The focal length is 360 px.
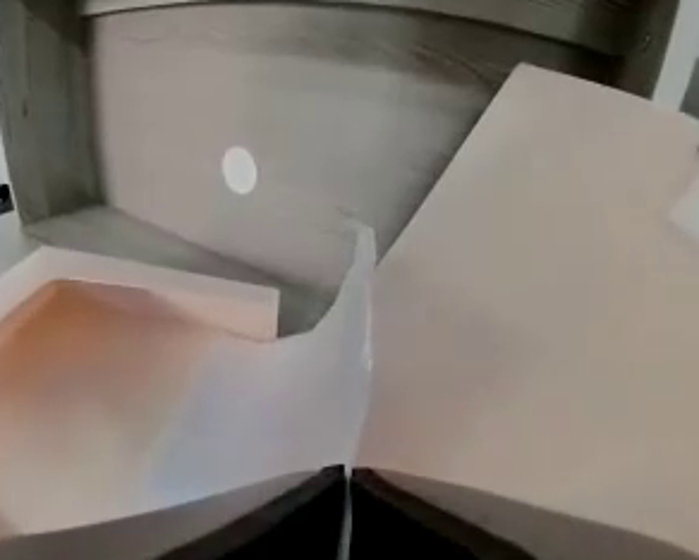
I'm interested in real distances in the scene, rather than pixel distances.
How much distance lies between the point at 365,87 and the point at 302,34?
0.245 ft

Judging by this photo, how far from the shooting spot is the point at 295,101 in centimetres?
29.5

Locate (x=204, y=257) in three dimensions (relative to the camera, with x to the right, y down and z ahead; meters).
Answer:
(-0.167, -0.027, 0.401)

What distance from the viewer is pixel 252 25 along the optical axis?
0.936 ft

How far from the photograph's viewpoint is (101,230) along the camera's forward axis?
0.411 metres

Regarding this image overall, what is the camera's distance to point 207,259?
0.397 m

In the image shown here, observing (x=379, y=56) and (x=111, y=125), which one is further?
(x=111, y=125)

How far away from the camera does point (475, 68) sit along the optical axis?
229 mm

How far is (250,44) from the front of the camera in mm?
293

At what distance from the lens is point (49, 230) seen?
390 millimetres

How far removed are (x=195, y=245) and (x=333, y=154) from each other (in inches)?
8.59

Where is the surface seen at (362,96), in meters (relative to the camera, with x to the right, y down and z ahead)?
(0.011, -0.146, 0.272)

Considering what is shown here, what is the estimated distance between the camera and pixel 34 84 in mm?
354

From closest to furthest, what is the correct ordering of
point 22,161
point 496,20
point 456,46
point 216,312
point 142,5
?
point 496,20 < point 456,46 < point 216,312 < point 142,5 < point 22,161

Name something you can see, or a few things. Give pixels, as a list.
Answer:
- sheet (271,388)
- box tray (29,369)

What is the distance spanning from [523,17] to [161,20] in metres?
0.360

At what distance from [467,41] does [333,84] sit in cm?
11.0

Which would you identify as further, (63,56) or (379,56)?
(63,56)
